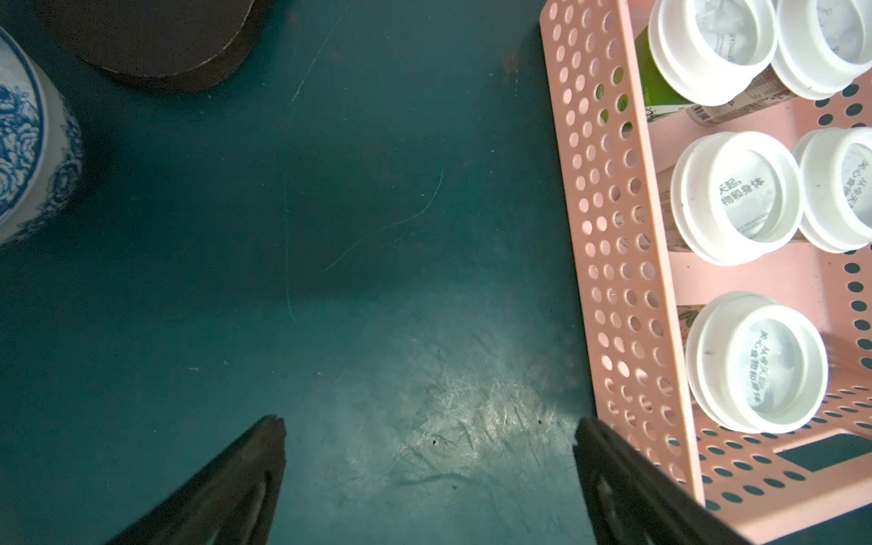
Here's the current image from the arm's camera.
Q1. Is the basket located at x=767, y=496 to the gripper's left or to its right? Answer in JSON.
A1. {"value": "right"}

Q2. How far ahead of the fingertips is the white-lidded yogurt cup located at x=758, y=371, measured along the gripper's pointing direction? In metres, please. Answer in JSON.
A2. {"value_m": 0.06}

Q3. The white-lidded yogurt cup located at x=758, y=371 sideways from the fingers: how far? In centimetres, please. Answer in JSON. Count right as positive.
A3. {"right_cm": 18}

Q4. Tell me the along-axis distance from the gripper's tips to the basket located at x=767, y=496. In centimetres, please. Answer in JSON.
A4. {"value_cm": 3}

